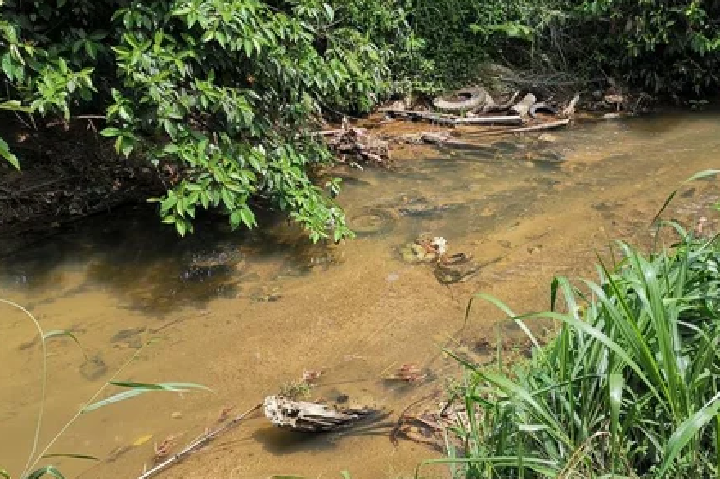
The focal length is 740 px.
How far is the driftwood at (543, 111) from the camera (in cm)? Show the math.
Edge pixels: (528, 111), (557, 108)
Actual span: about 27.3 cm
Span in the image = sqrt((557 - 528)^2 + (111 - 108)^2) = 29 px
Distance from the camera = focal length * actual span / span in the image = 740 * 27.3 / 29 = 696.6 cm
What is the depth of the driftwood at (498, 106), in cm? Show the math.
Edge pixels: (477, 113), (519, 90)
Actual span: about 46.1 cm
Span in the image = sqrt((519 - 477)^2 + (113 - 90)^2) = 48 px
Distance from the camera = focal length * actual span / span in the image = 740 * 46.1 / 48 = 710.7 cm
